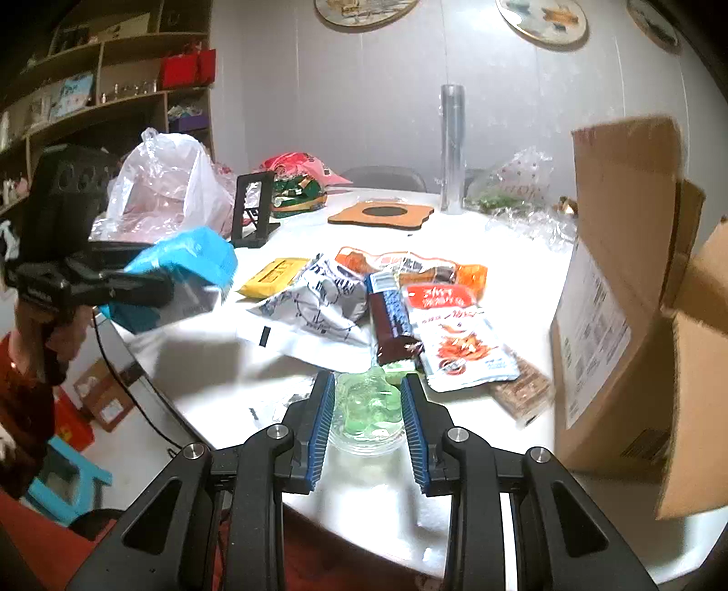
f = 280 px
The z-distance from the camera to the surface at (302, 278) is 18 cm.
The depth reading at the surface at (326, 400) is 10 cm.
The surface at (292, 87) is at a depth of 111 cm.
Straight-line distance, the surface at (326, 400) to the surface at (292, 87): 162 cm.
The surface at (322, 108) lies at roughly 113 cm from the camera.
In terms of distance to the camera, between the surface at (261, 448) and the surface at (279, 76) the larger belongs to the surface at (279, 76).
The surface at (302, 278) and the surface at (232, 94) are 178 cm apart.
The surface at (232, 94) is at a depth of 118 cm.
